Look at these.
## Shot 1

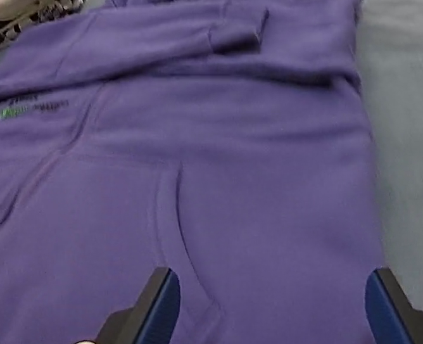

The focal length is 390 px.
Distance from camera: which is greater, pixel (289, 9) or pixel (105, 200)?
pixel (289, 9)
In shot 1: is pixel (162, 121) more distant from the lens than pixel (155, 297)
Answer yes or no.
yes
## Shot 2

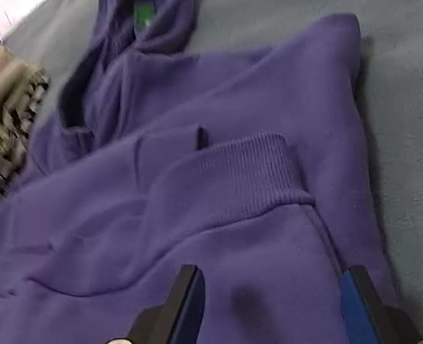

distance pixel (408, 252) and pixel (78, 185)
0.262 m
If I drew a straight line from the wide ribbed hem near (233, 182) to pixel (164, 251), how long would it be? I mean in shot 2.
0.050 m
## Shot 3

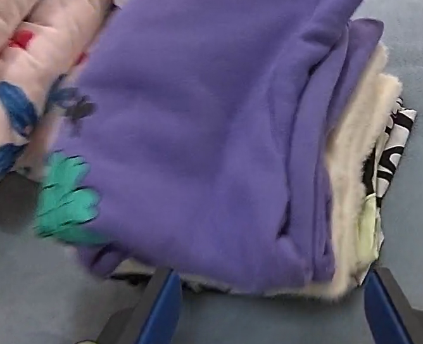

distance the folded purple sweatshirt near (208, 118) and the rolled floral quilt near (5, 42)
0.456 m
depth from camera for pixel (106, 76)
0.259 m
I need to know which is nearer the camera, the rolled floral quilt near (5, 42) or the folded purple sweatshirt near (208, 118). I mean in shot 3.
the folded purple sweatshirt
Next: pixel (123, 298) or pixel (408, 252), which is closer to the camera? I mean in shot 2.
pixel (408, 252)
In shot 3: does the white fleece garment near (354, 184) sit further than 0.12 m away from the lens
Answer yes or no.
yes
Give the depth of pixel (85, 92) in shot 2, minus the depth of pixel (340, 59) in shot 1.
0.083 m
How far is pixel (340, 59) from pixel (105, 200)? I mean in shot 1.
0.241 m
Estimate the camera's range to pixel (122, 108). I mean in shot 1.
0.361 m
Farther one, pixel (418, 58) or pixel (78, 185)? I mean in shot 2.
pixel (78, 185)
